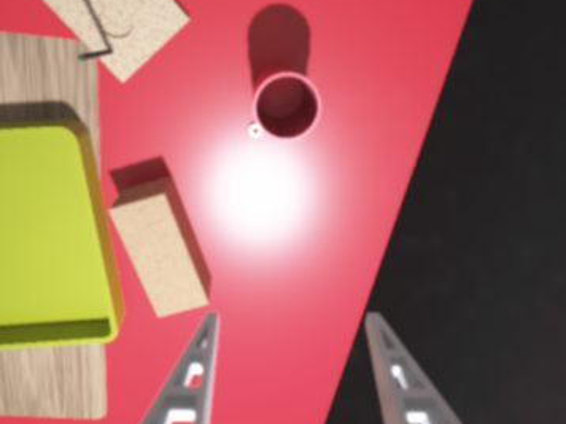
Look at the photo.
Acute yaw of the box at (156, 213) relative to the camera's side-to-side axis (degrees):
75
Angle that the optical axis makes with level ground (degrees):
66
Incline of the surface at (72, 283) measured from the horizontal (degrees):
0
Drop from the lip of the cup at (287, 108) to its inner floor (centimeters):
7
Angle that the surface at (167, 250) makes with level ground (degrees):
0
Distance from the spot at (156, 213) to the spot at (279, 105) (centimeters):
13
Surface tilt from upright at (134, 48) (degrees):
90
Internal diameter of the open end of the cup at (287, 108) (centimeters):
4
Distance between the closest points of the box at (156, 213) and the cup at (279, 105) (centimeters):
9
